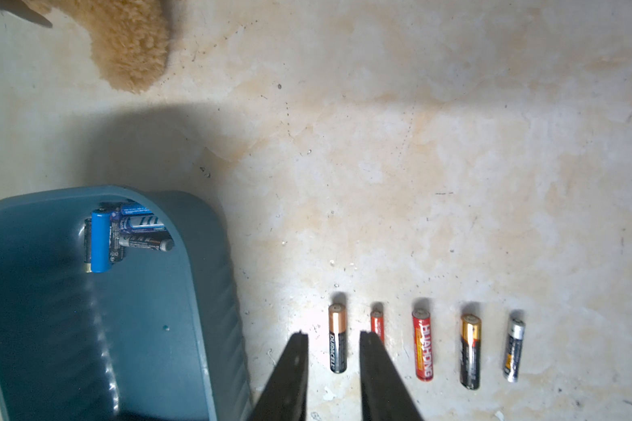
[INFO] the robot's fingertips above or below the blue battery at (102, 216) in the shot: Below.
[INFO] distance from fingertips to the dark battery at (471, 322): 15.2 cm.
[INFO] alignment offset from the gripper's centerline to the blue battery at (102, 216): Left by 18.3 cm and down by 2.5 cm.
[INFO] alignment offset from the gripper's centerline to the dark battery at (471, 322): Right by 10.5 cm and down by 7.8 cm.
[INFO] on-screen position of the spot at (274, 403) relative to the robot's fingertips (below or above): Below.
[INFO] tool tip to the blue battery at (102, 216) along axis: 12.6 cm.
